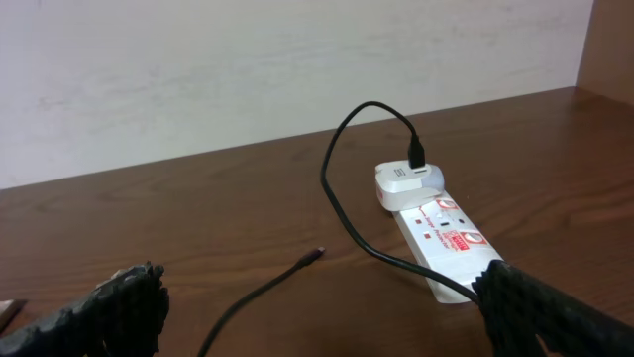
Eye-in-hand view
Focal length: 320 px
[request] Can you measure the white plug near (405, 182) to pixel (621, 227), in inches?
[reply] Looks like 8.2 in.
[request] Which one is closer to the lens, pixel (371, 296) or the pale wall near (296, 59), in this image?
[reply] Pixel (371, 296) sits closer.
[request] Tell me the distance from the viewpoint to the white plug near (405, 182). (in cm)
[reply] Estimated at 33.2 cm.
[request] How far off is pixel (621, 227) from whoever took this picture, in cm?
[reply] Close to 30.7 cm.
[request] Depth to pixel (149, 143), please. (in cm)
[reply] Pixel (149, 143) sits about 59.5 cm away.
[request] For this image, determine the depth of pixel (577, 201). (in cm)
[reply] The depth is 34.7 cm.
